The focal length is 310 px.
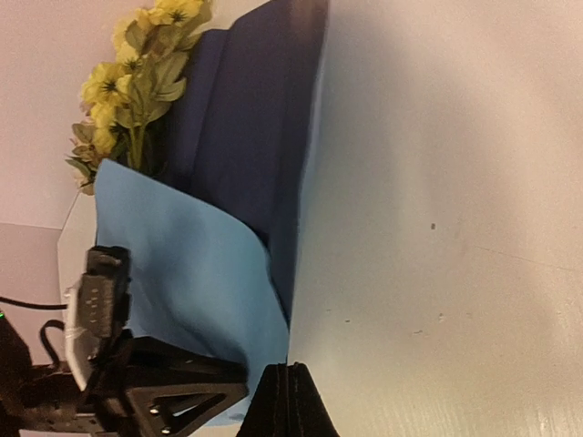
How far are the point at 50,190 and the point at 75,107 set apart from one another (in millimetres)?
272

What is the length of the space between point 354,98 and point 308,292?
12.1cm

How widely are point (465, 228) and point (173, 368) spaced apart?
195mm

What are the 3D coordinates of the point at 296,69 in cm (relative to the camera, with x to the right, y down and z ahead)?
(0.8, -10.8, 20.9)

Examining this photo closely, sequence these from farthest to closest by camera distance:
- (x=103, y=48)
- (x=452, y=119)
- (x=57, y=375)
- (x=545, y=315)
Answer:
1. (x=103, y=48)
2. (x=57, y=375)
3. (x=452, y=119)
4. (x=545, y=315)

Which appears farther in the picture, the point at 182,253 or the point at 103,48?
the point at 103,48

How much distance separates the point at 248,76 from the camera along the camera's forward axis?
24.1 centimetres

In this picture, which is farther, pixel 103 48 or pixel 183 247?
pixel 103 48

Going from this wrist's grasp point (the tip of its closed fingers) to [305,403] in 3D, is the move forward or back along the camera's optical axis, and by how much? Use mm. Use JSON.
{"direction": "back", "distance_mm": 25}

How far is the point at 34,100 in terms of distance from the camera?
0.385m

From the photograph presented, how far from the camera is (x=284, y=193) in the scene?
0.674ft

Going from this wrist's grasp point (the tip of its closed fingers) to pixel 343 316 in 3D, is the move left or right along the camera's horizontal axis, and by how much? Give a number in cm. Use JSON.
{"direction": "right", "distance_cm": 3.1}

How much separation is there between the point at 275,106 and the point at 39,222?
81.7cm

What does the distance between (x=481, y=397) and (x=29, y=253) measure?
94.3cm

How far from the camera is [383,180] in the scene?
6.42 inches

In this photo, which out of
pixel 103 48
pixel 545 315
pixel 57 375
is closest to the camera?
pixel 545 315

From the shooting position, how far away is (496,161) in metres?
0.125

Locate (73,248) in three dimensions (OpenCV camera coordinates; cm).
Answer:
(-45.2, 6.4, 56.6)

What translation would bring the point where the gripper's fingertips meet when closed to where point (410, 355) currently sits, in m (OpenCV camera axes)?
(0.062, 0.019, 0.048)

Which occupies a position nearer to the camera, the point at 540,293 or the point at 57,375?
the point at 540,293

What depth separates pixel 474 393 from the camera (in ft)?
0.386

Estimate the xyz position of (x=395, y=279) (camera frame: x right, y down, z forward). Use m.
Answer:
(0.057, 0.031, 0.153)

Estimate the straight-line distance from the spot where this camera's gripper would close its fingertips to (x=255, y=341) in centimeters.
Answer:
11.2

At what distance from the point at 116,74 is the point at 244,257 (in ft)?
0.947

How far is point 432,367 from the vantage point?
0.134m

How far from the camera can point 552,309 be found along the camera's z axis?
0.101m

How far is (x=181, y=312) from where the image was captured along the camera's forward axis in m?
0.226
